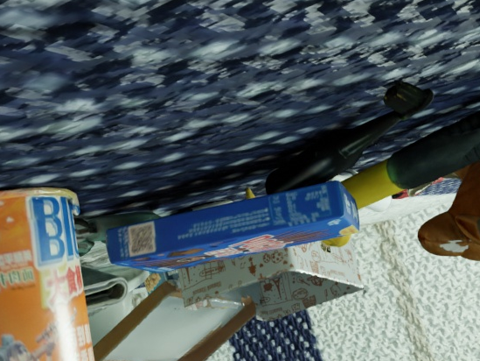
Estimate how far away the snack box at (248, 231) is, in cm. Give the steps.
Edge pixels: (108, 256), (355, 205)
Real size ≈ 17.1 cm
Size in the image = sqrt((355 - 108)^2 + (256 - 205)^2) = 252 px
Focal length ≈ 800 px
Depth = focal length * real size / size in the image = 800 * 17.1 / 252 = 54.3 cm
